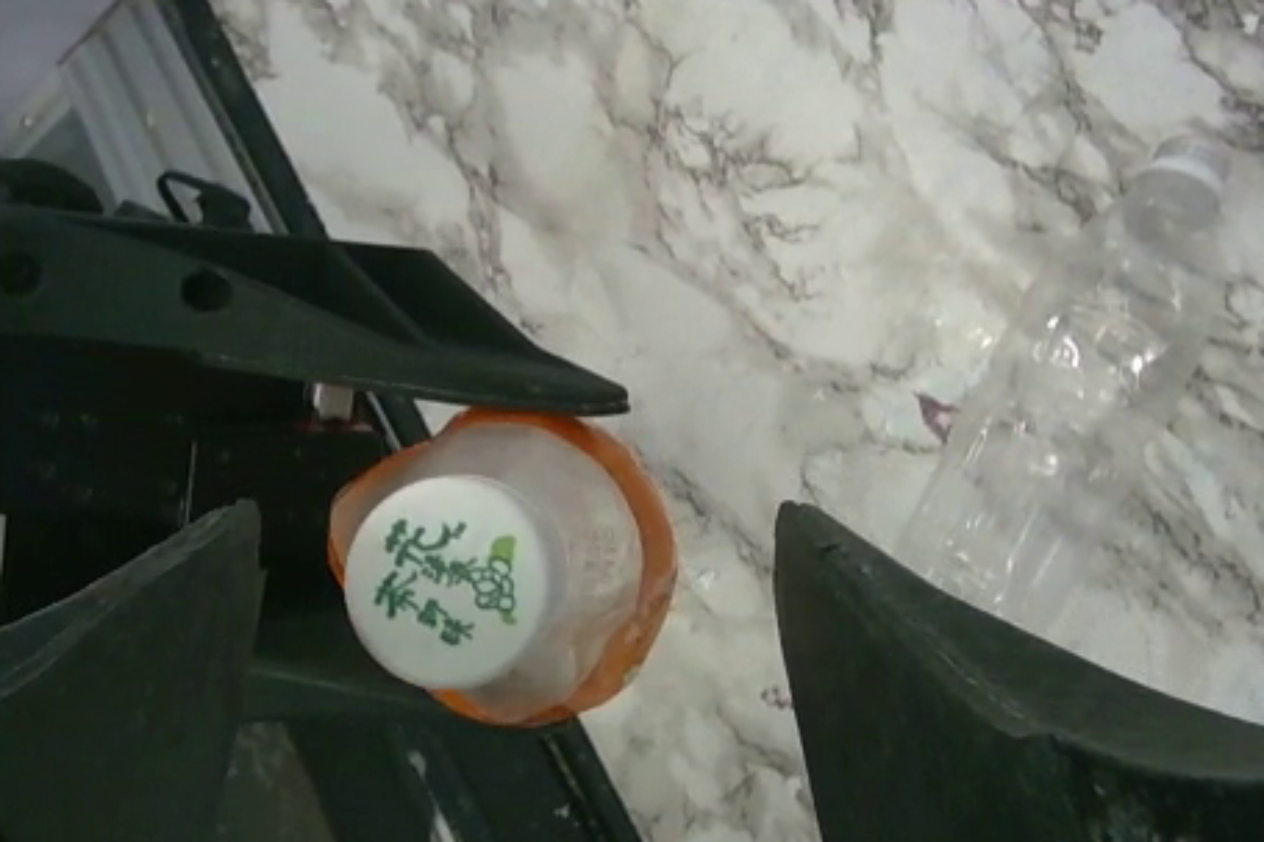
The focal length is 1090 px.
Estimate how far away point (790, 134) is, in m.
0.51
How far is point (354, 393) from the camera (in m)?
0.27
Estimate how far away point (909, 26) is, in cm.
49.7
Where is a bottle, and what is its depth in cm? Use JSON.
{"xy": [1098, 351], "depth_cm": 43.4}
